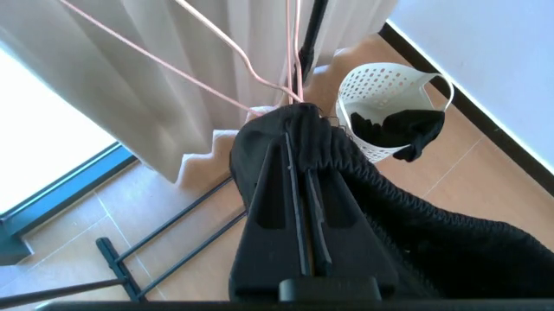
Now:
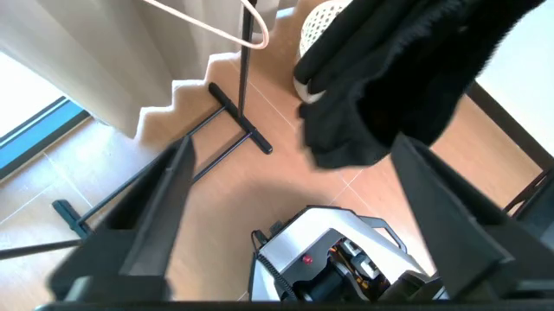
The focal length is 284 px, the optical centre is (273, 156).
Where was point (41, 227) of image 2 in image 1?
[82, 263]
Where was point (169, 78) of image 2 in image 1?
[210, 127]
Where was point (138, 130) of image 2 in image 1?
[179, 175]
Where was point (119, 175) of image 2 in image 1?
[157, 217]
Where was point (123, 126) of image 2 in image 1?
[166, 171]
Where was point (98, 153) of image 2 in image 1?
[141, 195]
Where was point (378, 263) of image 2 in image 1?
out of view
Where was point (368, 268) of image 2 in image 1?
out of view
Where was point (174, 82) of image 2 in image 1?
[215, 131]
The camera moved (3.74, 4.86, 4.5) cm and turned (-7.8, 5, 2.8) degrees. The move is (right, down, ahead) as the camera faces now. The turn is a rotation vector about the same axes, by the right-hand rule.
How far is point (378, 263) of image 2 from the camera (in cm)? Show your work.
In image 1: out of view, so can't triangulate
Estimated depth: about 97.0 cm
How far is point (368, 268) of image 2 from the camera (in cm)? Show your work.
In image 1: out of view, so can't triangulate
Estimated depth: about 101.7 cm
